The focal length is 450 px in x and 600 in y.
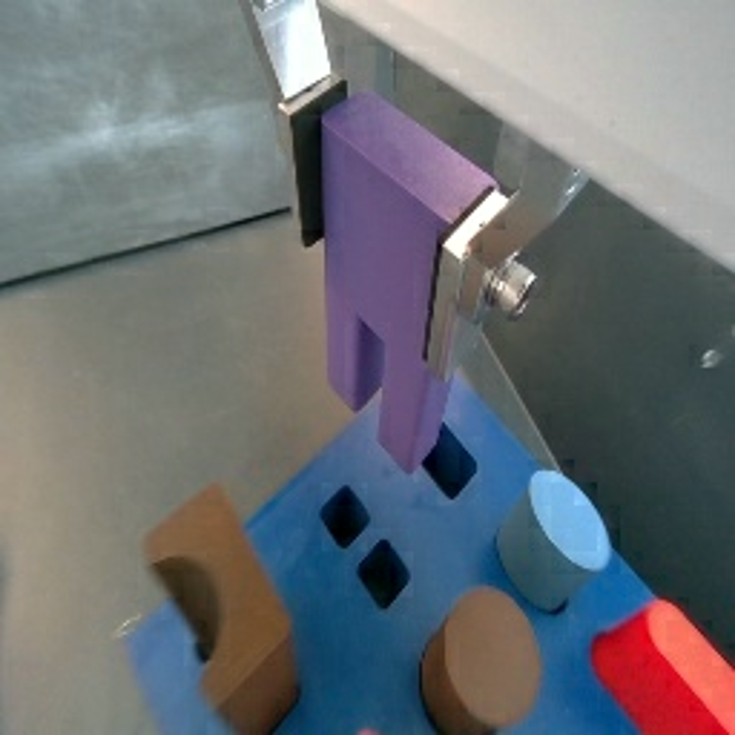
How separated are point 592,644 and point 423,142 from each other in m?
0.218

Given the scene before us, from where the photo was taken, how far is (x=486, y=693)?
17.8cm

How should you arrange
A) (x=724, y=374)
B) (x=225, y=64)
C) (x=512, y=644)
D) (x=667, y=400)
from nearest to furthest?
1. (x=512, y=644)
2. (x=724, y=374)
3. (x=667, y=400)
4. (x=225, y=64)

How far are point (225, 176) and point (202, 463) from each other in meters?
0.216

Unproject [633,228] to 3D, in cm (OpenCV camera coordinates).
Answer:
(17.4, -6.6, 28.3)

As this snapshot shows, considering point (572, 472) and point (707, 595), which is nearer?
point (707, 595)

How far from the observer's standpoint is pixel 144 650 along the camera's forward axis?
0.719 ft

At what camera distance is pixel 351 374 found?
0.191 metres

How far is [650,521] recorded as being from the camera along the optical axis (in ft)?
0.953

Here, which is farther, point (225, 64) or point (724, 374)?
point (225, 64)

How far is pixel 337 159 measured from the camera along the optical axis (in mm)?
138

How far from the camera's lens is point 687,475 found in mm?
269

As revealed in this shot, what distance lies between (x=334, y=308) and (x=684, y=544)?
25.2 cm

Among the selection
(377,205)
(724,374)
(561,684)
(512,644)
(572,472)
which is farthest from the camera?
(572,472)

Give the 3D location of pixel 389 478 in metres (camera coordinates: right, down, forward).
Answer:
(0.018, 0.050, 0.272)

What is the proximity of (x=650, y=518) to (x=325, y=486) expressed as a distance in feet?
0.697

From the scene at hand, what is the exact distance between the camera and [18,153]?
36.7 cm

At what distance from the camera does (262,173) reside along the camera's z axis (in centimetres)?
43.6

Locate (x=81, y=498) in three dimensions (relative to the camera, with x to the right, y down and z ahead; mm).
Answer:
(-188, 67, 301)

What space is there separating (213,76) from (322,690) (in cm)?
39.5

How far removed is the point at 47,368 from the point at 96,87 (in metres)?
0.187

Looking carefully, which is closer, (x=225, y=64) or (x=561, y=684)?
(x=561, y=684)

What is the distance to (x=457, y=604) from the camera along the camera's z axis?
0.193 metres
